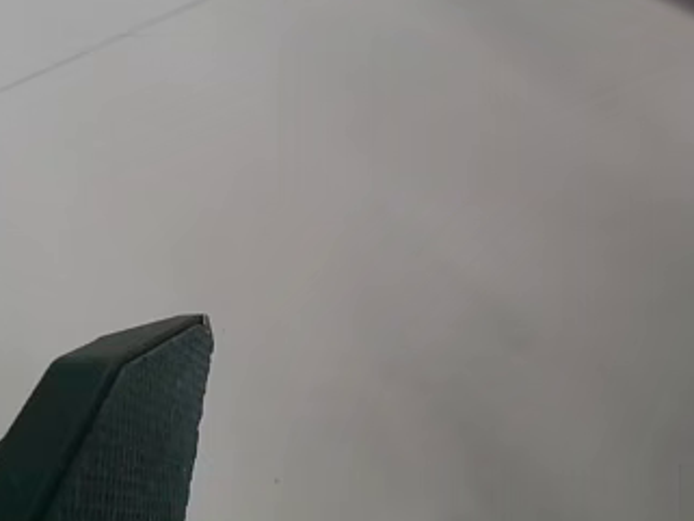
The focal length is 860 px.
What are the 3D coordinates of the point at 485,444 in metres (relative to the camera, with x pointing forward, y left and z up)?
(0.173, -0.029, -0.038)

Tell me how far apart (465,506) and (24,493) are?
0.117 meters

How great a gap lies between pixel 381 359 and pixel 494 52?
0.396ft

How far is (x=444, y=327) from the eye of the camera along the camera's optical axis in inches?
7.67

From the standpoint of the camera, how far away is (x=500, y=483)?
0.167m

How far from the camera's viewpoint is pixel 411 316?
19.8 cm

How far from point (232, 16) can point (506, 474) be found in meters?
0.196

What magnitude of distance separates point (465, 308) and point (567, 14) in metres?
0.127

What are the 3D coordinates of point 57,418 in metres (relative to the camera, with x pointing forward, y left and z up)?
(0.072, 0.024, -0.013)

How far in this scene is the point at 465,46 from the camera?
27.1 cm

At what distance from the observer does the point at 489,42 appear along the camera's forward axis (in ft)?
0.887

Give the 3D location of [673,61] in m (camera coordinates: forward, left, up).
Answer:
(0.251, -0.098, 0.060)

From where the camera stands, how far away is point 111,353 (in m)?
0.083

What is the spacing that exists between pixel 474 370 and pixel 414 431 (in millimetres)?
19

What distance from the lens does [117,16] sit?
1.017 ft

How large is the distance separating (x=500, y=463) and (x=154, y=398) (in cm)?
10.1

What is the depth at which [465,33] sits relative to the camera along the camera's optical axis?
0.275 m

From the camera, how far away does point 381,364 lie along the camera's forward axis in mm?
191
